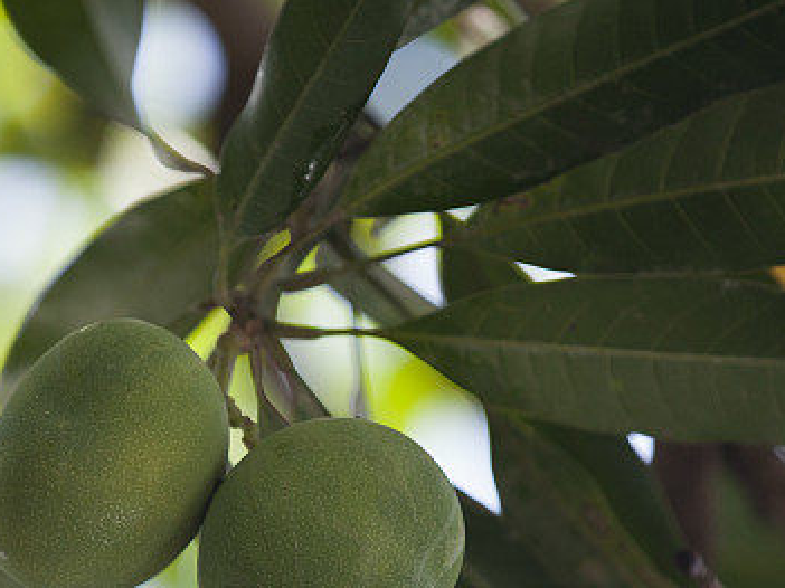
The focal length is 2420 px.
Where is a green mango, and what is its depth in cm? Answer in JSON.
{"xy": [332, 564], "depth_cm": 60.2}
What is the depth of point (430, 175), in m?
0.683
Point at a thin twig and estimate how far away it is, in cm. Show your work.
Location: (354, 264)
Edge pixels: (280, 287), (443, 240)
Apparent span = sqrt((443 - 280)**2 + (287 - 240)**2) = 170 px
True span ~ 4.9 cm
Depth = focal length * true span / apparent span = 2420 * 4.9 / 170 = 69.8 cm
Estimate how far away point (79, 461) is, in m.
0.599
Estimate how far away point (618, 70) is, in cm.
65.8
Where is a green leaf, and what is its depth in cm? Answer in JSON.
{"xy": [727, 358], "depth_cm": 70.0}
